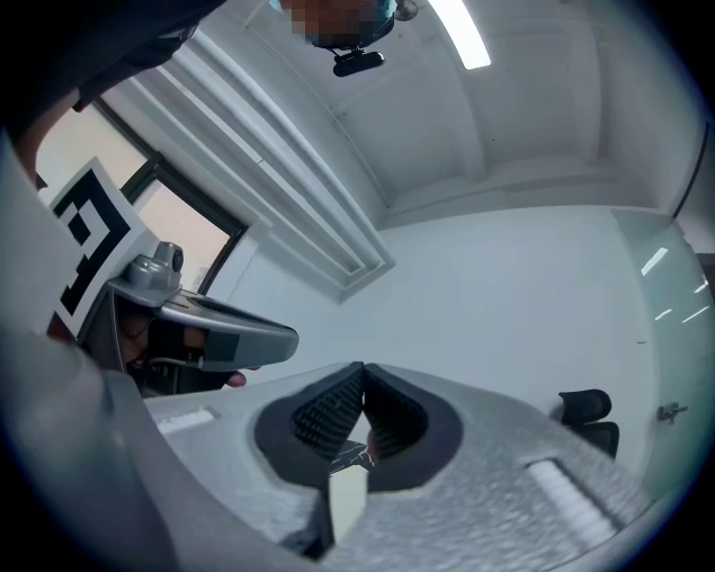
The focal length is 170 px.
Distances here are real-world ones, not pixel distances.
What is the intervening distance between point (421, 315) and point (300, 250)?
112.3cm

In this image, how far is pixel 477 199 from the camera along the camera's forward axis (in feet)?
5.000

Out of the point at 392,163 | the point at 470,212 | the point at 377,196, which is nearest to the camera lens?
the point at 470,212

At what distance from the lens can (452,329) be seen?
102.1cm

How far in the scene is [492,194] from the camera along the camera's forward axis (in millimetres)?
1438

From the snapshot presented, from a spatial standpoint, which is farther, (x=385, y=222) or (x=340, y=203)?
(x=385, y=222)

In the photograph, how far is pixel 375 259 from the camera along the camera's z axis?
167.7 cm

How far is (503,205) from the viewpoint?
131.9 centimetres

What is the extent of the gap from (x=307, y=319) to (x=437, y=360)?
3.537 ft

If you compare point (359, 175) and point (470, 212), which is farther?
point (359, 175)

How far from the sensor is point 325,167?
88.5 cm

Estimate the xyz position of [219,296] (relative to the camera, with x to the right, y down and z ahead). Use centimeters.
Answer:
(-87.3, 7.2, 90.7)

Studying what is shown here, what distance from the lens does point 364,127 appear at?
1589 millimetres

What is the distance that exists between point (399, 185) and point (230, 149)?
6.861 ft

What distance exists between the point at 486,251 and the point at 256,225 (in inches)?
68.29

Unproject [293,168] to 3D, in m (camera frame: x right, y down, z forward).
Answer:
(-0.413, -0.748, 0.919)

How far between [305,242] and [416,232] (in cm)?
108.4

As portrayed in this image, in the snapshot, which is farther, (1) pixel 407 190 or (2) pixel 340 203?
(1) pixel 407 190

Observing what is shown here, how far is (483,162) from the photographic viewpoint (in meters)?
1.457

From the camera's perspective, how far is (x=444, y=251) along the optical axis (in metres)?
1.334

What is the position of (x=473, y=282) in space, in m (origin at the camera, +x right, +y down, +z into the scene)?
(0.826, -0.024, 1.076)

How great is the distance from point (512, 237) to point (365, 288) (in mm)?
1354

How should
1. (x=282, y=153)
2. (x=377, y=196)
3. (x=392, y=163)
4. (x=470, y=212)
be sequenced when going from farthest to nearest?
(x=377, y=196) → (x=392, y=163) → (x=470, y=212) → (x=282, y=153)
